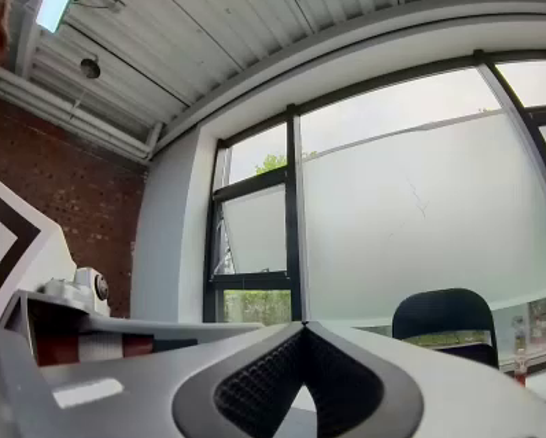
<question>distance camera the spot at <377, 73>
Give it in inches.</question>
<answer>51.5</answer>
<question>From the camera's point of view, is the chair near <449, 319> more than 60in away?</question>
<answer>nope</answer>
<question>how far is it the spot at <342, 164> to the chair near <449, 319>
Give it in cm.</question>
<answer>115.5</answer>
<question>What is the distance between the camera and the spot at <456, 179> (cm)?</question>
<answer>91.6</answer>
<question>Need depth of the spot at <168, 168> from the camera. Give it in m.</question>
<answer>2.240</answer>
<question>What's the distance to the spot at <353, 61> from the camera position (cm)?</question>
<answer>124.3</answer>
